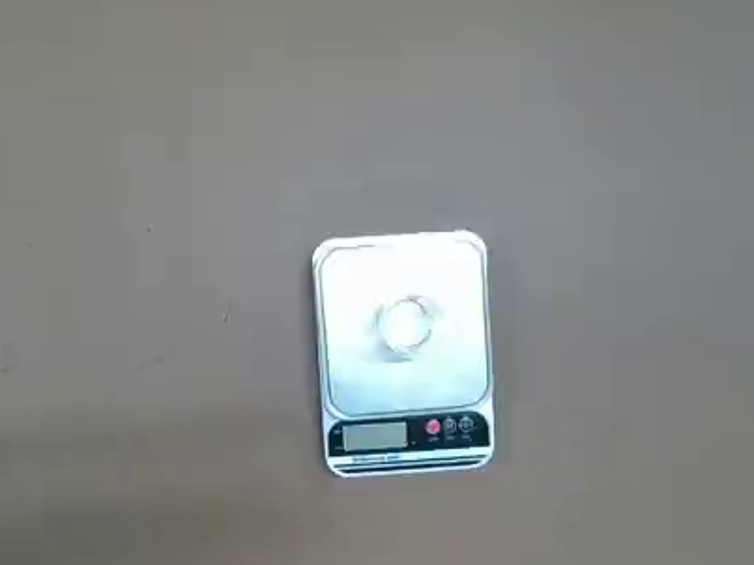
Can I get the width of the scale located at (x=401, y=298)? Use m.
Around 0.143 m
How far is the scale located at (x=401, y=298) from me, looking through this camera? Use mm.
Around 601 mm
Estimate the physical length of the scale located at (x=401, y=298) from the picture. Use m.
Around 0.200 m
